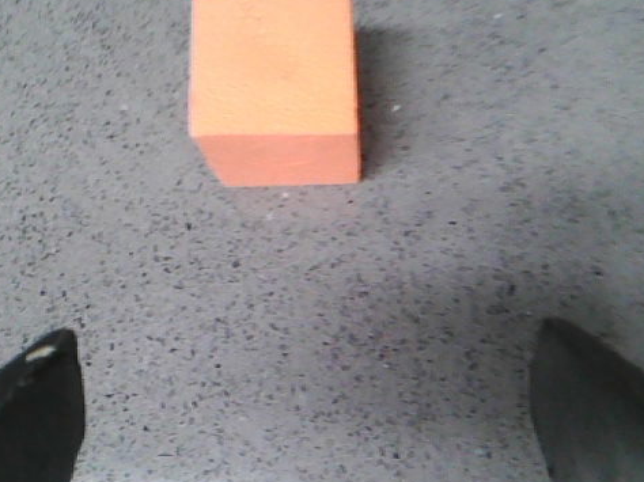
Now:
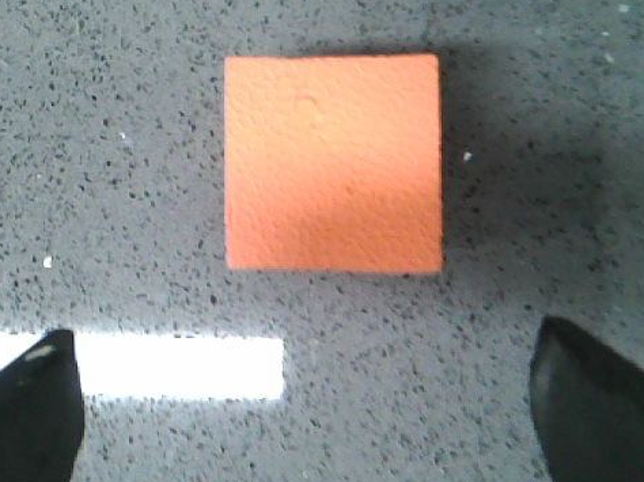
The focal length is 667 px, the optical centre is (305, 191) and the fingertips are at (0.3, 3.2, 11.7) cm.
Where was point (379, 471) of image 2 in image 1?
[330, 368]
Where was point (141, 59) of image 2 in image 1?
[139, 46]
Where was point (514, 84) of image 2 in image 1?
[429, 54]
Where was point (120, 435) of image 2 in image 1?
[103, 342]
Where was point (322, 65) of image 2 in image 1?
out of view
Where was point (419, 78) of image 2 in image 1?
[333, 0]
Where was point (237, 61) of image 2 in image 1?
out of view
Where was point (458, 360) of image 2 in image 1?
[396, 269]
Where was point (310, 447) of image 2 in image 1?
[269, 348]
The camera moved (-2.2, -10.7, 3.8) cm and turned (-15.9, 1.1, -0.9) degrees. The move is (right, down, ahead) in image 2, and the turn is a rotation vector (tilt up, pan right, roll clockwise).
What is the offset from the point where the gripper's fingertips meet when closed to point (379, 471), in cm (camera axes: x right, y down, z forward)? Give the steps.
In image 1: (330, 368)
Lens distortion: small
With the camera's turn undone = (330, 368) rotated by (15.9, -1.1, 0.9) degrees = (315, 179)
Disparity in y = 179 - 471 = -292 px
Pixels from centre = 179 - 191 = -12 px
Depth = (focal length * move down - pixels from centre * move ahead) / disparity = (667 * (-10.7) - (-12) * 3.8) / (-292) = (-7136.9 - (-45.6)) / (-292) = -7091.3 / (-292) = 24.3 cm
Right of the camera = (x - centre x) * depth / focal length = (379 - 305) * 24.3 / 667 = 2.7 cm
Down from the camera = (y - centre y) * depth / focal length = (471 - 191) * 24.3 / 667 = 10.2 cm
Offset = (right, down, depth) - fingertips = (2.7, 10.2, 24.3) - (0.3, 3.2, 11.7) = (2.4, 7.0, 12.6) cm
Would the fingertips close on that exact spot? no
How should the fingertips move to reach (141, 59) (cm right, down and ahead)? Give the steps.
In image 1: (139, 46)
Lens distortion: small
With the camera's turn undone = (139, 46) rotated by (15.9, -1.1, 0.9) degrees = (110, -171)
Disparity in y = -171 - 59 = -230 px
Pixels from centre = -171 - 191 = -362 px
Depth = (focal length * move down - pixels from centre * move ahead) / disparity = (667 * (-10.7) - (-362) * 3.8) / (-230) = (-7136.9 - (-1375.6)) / (-230) = -5761.3 / (-230) = 25.0 cm
Right of the camera = (x - centre x) * depth / focal length = (141 - 305) * 25.0 / 667 = -6.1 cm
Down from the camera = (y - centre y) * depth / focal length = (59 - 191) * 25.0 / 667 = -4.9 cm
Offset = (right, down, depth) - fingertips = (-6.1, -4.9, 25.0) - (0.3, 3.2, 11.7) = (-6.4, -8.1, 13.3) cm
Would the fingertips close on that exact spot? no
